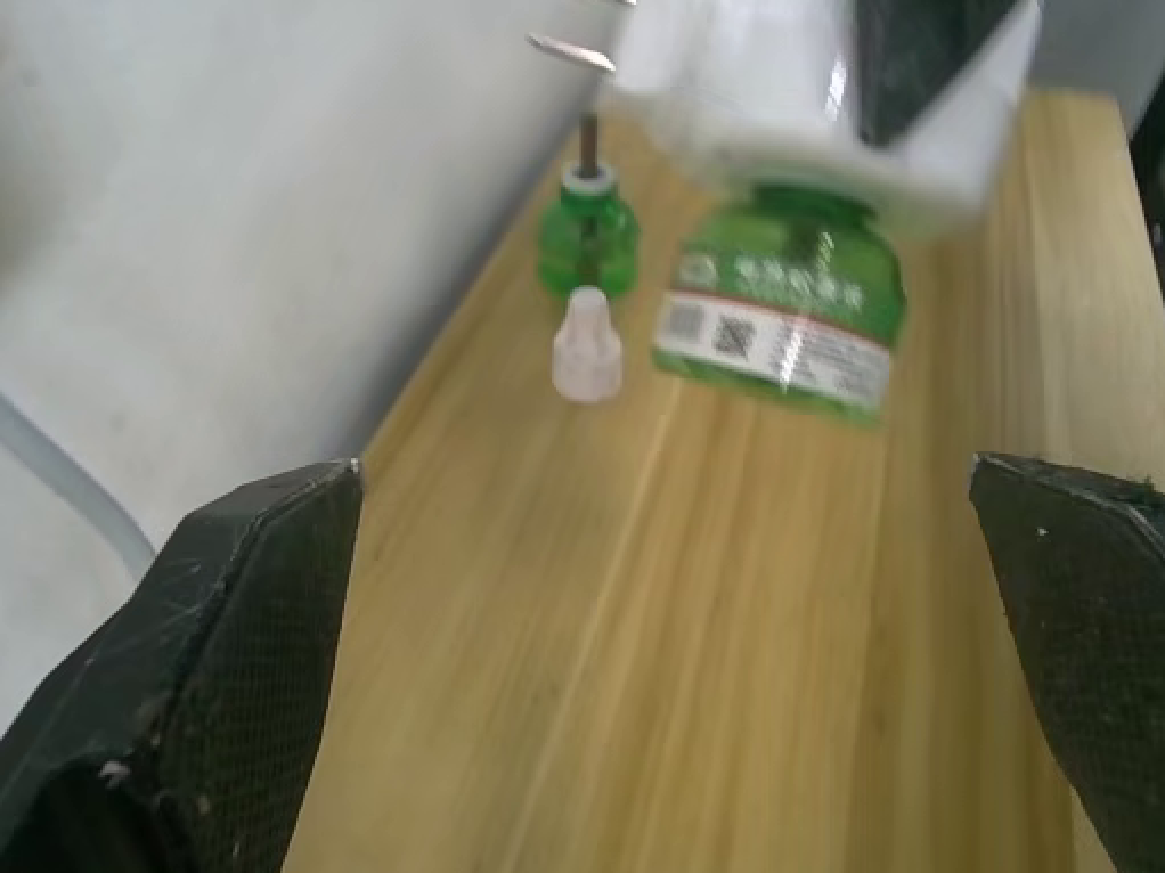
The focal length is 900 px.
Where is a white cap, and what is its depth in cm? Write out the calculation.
Location: (584, 347)
Opposite edges: (587, 288), (587, 402)
Size in the image = 402 - 288 = 114 px
Real size ≈ 3.9 cm
Depth = focal length * real size / size in the image = 900 * 3.9 / 114 = 30.8 cm
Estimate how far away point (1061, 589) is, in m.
0.084
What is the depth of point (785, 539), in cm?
27.3
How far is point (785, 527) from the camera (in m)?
0.276
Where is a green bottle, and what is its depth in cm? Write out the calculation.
Location: (787, 299)
Opposite edges: (676, 265), (902, 322)
Size in the image = sqrt((902 - 676)^2 + (322 - 265)^2) = 233 px
Real size ≈ 3.7 cm
Depth = focal length * real size / size in the image = 900 * 3.7 / 233 = 14.3 cm
